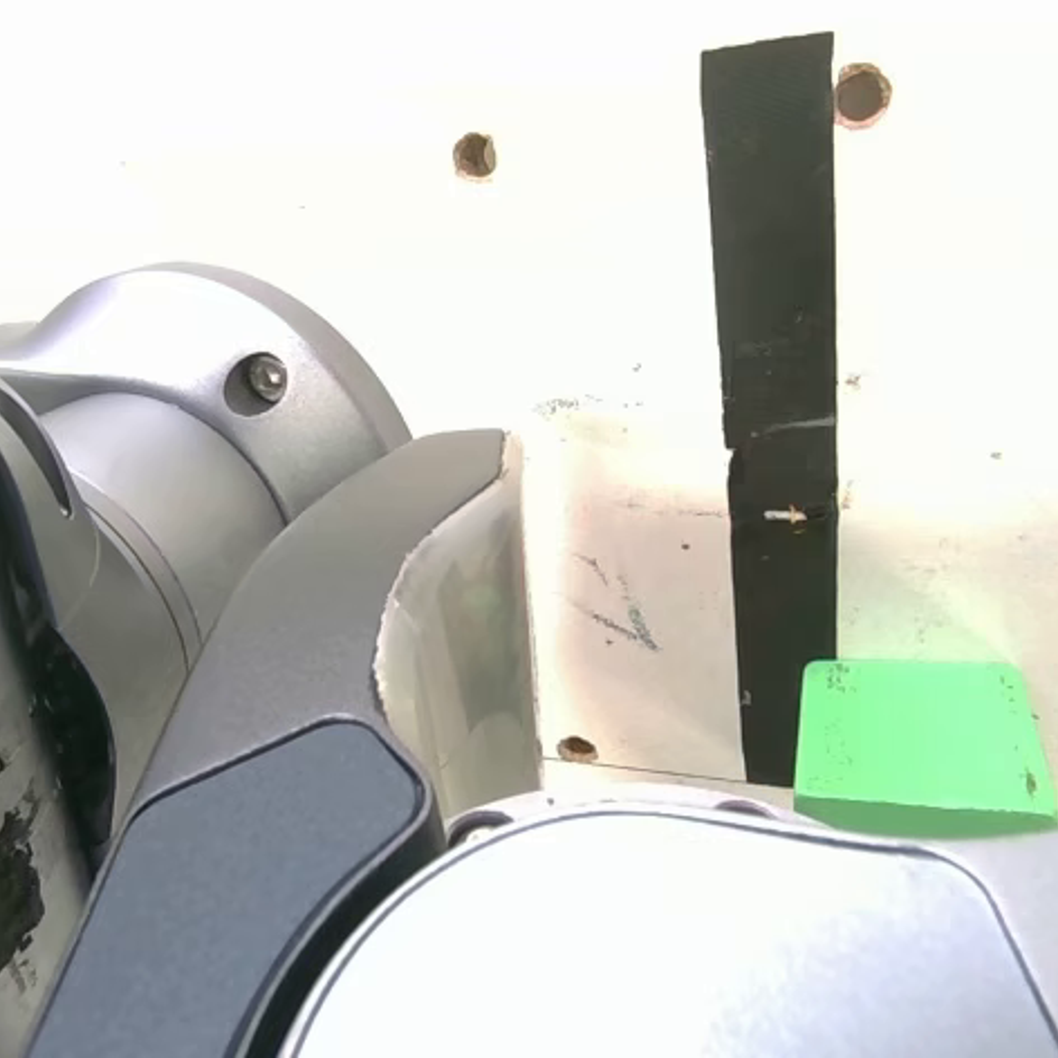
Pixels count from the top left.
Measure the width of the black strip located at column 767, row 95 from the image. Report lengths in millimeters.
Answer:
19
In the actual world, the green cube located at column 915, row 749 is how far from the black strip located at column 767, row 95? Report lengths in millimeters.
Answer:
111
